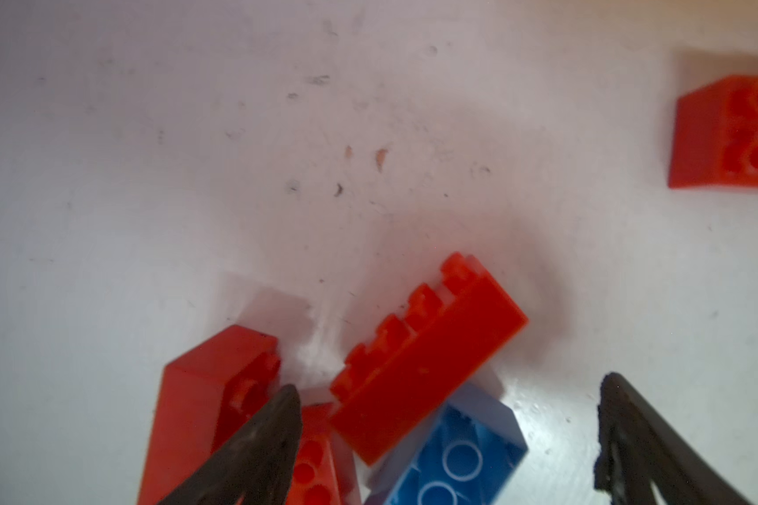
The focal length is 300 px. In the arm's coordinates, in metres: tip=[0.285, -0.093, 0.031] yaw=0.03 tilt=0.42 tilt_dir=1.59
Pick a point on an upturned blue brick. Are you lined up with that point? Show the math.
Upturned blue brick: at (457, 461)
Going straight down, the gripper lands at: (421, 407)
Error right in the picture: about 0.012 m
Error up in the picture: about -0.022 m
Picture right, in the arm's axes = (cos(yaw), sin(yaw)) = (cos(0.03), sin(0.03)) = (1.000, 0.030)
Picture up, in the arm's axes = (-sin(yaw), cos(yaw)) = (-0.030, 1.000)
Move = error right * picture right + error up * picture up = 0.012 * (1.000, 0.030) + (-0.022) * (-0.030, 1.000) = (0.013, -0.022) m
New position = tip + move = (0.285, -0.093) + (0.013, -0.022) = (0.298, -0.115) m
Length of the move = sqrt(0.013^2 + (-0.022)^2) = 0.026 m
Lined up (within 0.02 m)? 0.026 >= 0.02, so no
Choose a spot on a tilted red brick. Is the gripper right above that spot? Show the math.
Tilted red brick: at (429, 356)
Going straight down, the gripper lands at: (421, 407)
Error right in the picture: about 0.003 m
Error up in the picture: about 0.017 m
Picture right, in the arm's axes = (cos(yaw), sin(yaw)) = (cos(0.03), sin(0.03)) = (1.000, 0.030)
Picture up, in the arm's axes = (-sin(yaw), cos(yaw)) = (-0.030, 1.000)
Move = error right * picture right + error up * picture up = 0.003 * (1.000, 0.030) + 0.017 * (-0.030, 1.000) = (0.002, 0.017) m
New position = tip + move = (0.285, -0.093) + (0.002, 0.017) = (0.287, -0.076) m
Length of the move = sqrt(0.002^2 + 0.017^2) = 0.017 m
Lined up (within 0.02 m)? 0.017 < 0.02, so yes
